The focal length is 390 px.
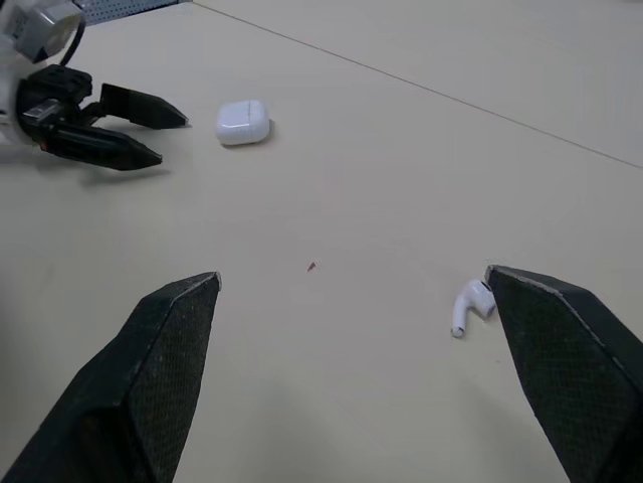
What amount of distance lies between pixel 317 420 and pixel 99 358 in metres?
0.095

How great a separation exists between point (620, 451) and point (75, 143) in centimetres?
32.8

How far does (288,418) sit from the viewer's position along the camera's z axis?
13.6 cm

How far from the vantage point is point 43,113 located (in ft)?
0.910

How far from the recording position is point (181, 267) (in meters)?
0.225

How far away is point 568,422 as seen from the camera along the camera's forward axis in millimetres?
70

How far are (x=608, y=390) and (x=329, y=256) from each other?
16.5cm

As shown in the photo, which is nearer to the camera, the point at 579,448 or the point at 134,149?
the point at 579,448

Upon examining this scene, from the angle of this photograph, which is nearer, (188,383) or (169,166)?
(188,383)

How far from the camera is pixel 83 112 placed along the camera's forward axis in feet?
1.055

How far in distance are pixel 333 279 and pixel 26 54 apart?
260 mm

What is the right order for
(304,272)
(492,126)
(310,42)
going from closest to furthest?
(304,272) < (492,126) < (310,42)

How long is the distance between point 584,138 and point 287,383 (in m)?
0.274

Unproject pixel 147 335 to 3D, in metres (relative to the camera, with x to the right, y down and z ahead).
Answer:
(-0.029, 0.015, 0.066)

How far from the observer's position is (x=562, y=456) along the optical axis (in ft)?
0.235

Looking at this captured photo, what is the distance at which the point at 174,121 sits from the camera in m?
0.340

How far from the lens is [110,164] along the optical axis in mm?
284

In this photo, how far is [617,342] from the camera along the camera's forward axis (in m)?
0.063

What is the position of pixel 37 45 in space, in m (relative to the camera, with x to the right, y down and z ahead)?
(-0.190, -0.133, 0.262)

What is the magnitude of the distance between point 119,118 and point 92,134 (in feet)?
0.323

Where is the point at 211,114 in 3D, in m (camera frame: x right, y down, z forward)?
(-0.100, -0.119, 0.359)

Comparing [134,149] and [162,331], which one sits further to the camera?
[134,149]

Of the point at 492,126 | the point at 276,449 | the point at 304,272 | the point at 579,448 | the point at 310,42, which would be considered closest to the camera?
the point at 579,448
